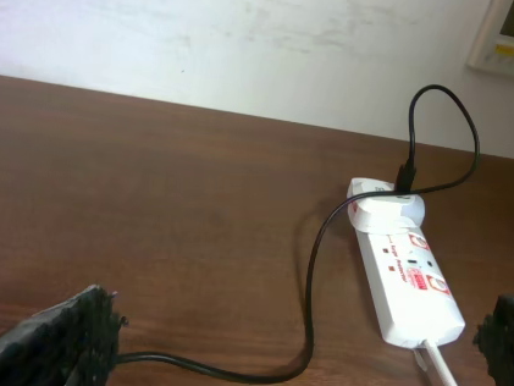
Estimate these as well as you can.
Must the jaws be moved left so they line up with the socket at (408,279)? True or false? false
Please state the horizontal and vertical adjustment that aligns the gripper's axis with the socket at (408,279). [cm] Shift 8.6 cm right and 15.2 cm down.
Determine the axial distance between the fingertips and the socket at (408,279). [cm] 18.9 cm along the approach axis.
